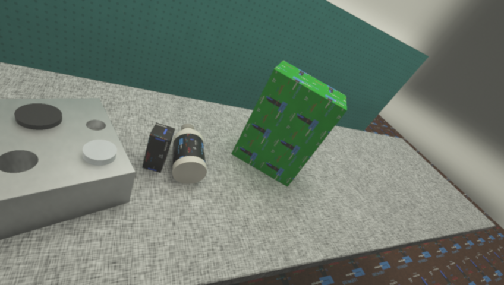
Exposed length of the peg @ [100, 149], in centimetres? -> 1.2
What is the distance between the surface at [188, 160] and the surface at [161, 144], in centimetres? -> 5.5
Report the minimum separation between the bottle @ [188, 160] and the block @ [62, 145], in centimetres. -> 7.9
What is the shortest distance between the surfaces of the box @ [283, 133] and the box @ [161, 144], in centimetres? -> 16.2
